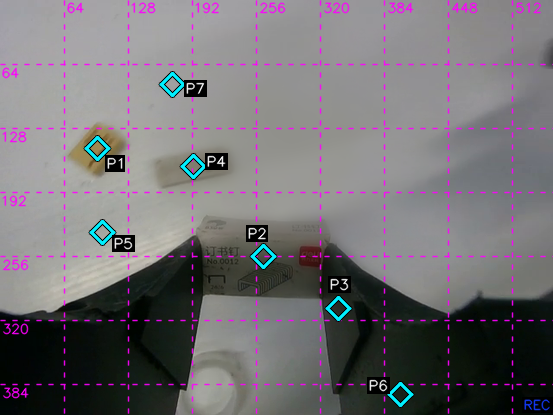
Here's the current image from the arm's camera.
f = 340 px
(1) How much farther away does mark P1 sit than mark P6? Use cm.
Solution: 18.4cm
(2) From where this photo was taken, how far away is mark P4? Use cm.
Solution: 25.5cm
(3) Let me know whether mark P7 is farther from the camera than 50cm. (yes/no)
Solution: no
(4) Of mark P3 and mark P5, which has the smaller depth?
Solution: mark P3
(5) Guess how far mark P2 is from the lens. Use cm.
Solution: 12.9cm
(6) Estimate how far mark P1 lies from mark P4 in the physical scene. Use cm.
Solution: 6.9cm
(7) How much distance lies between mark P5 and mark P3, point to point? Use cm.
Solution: 20.6cm
